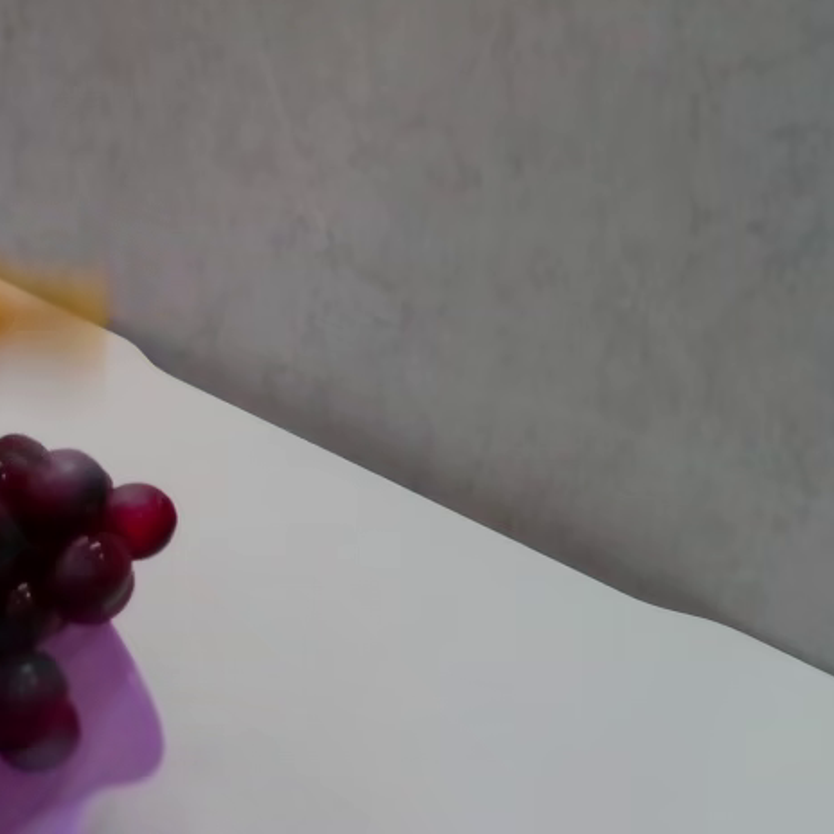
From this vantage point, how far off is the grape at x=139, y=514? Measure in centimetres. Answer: about 24.1 cm
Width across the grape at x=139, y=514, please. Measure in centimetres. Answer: about 1.7 cm
